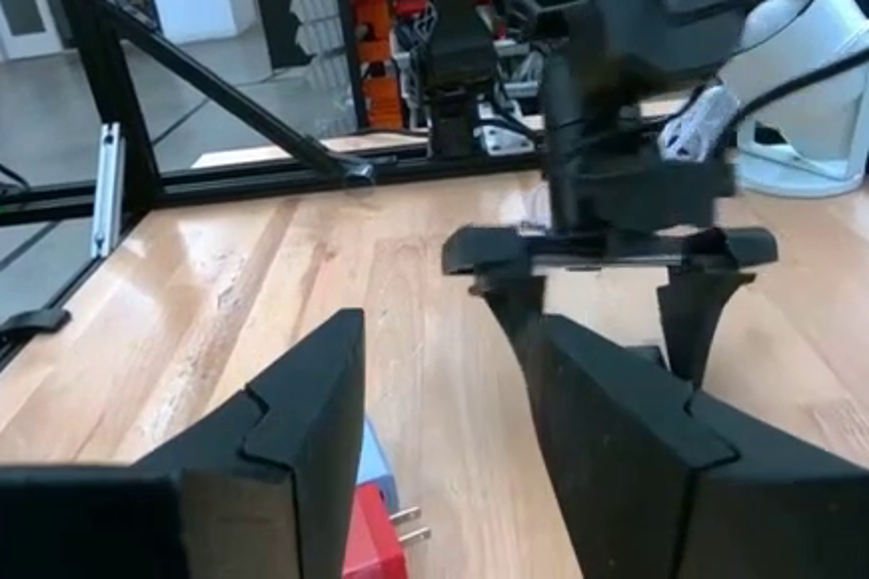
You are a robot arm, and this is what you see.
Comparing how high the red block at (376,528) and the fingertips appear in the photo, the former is lower.
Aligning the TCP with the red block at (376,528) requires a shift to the left.
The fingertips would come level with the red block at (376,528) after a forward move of 12.5 centimeters.
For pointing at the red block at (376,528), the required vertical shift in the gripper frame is down.
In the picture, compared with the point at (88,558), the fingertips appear higher.
